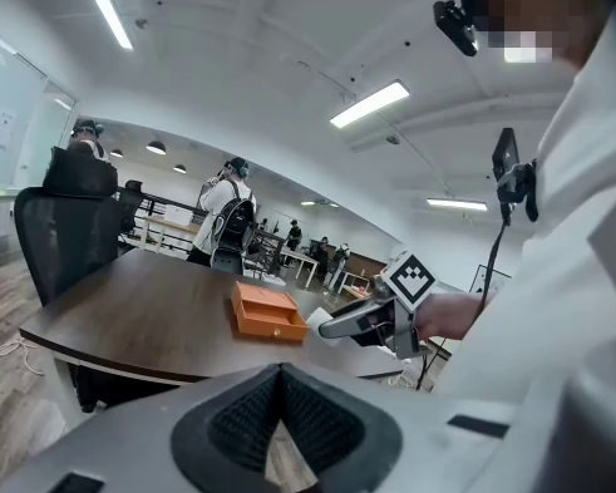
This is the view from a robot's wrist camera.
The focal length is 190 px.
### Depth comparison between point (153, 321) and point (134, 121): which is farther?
point (134, 121)

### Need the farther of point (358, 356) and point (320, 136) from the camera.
point (320, 136)

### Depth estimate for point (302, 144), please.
3.69 meters

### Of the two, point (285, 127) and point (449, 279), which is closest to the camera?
point (285, 127)

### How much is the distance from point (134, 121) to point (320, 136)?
3.53 meters

